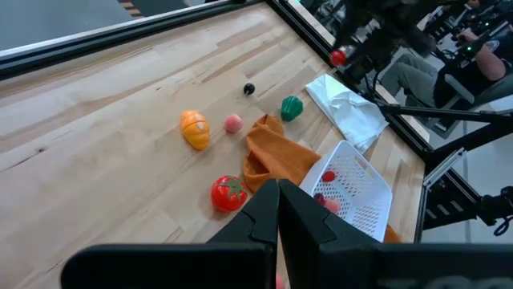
If a sideways scanning beam hits the red cherry @ 330,177 after the tomato @ 228,191, is it travelling toward the right or left?

right

Suppose the picture is reflected across a vertical line. Would the red cherry @ 330,177 then sit to the left or right of the tomato @ 228,191?

left

